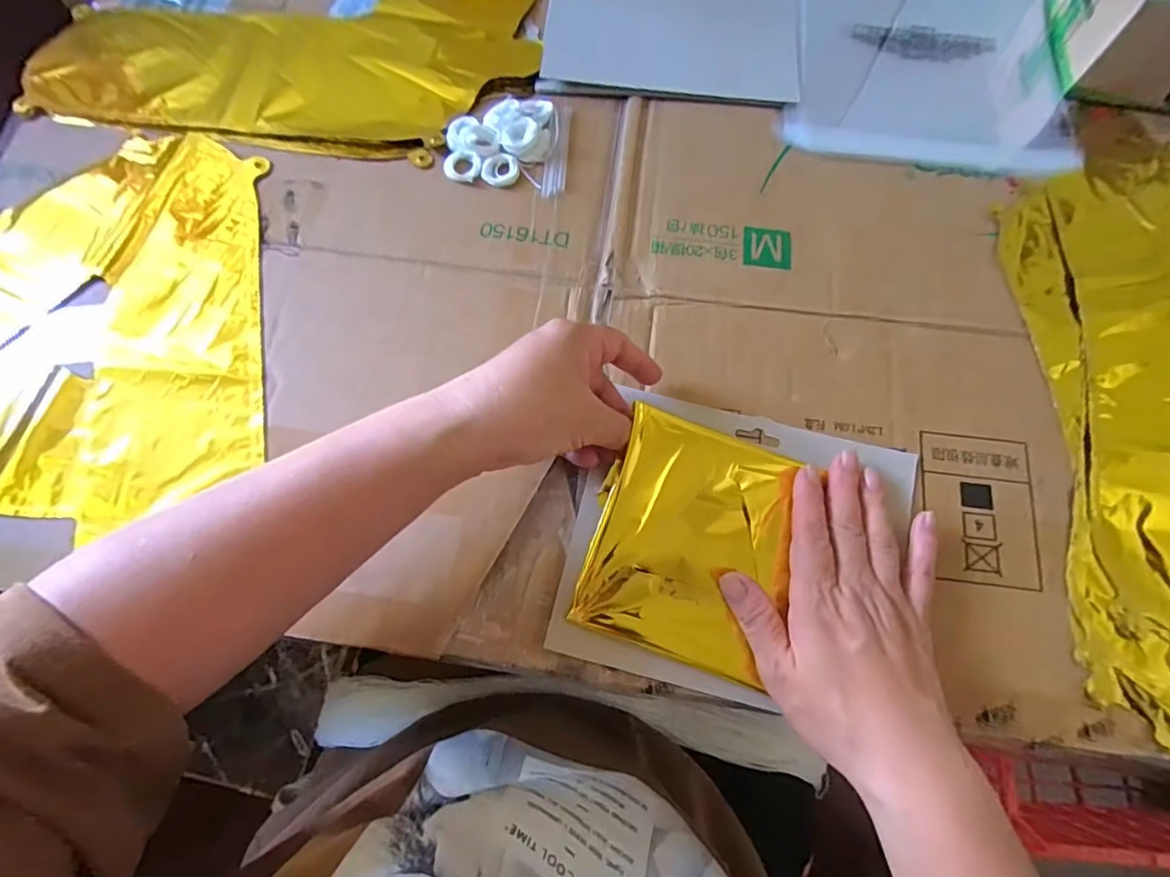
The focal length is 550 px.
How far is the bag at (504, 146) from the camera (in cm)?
40.6
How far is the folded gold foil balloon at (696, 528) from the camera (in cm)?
31.2
